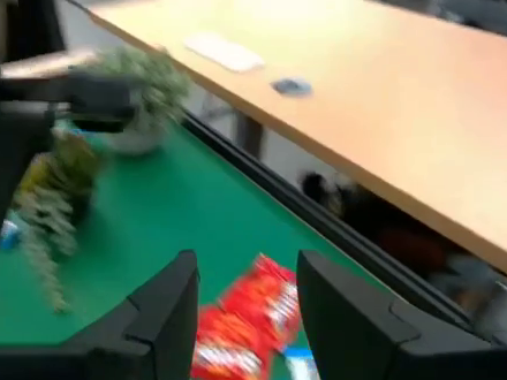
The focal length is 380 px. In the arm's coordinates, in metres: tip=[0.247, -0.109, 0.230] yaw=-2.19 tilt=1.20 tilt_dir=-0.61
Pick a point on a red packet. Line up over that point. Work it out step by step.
Red packet: at (248, 317)
Spot straight below the gripper: below the image
Gap right in the image ~ 0.021 m
Gap up in the image ~ 0.122 m
Image right, in the arm's axes = (cos(yaw), sin(yaw)) = (cos(-2.19), sin(-2.19)) = (-0.580, -0.814)
Image up, in the arm's axes = (-sin(yaw), cos(yaw)) = (0.814, -0.580)
Move = gap right * image right + gap up * image up = 0.021 * (-0.580, -0.814) + 0.122 * (0.814, -0.580) = (0.087, -0.088) m
Target = tip + move = (0.247, -0.109) + (0.087, -0.088) = (0.334, -0.197) m
Length of the move = sqrt(0.087**2 + (-0.088)**2) = 0.124 m
Lined up already (within 0.02 m)? 0.124 >= 0.02, so no
